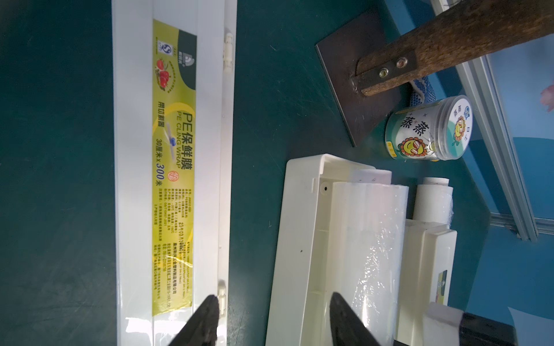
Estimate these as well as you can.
Question: Report the depth value at the round jar at pixel x=428, y=128. (Unit: cm)
Answer: 27.2 cm, roughly.

Question: Determine the additional camera distance of the metal foot plate at pixel x=345, y=75 over point x=132, y=93. (Unit: cm)
Answer: Around 13.1 cm deeper.

Question: Please verify whether the lens is less than 40 cm from point x=282, y=126. True or false?
Answer: True

